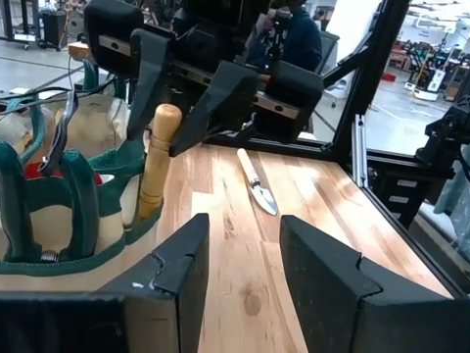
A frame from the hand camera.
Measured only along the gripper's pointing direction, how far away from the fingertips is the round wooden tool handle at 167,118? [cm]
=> about 10.4 centimetres
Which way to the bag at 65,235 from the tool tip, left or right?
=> left
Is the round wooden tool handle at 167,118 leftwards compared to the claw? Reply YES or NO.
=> YES
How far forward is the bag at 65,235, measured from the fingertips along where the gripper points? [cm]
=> about 6.9 centimetres
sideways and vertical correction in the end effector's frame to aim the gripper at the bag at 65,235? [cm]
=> left: 10.1 centimetres / down: 4.1 centimetres
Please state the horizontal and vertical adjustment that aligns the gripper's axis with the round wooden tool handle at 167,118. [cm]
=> left: 4.1 centimetres / up: 2.3 centimetres
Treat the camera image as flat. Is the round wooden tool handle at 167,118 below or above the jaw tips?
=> above
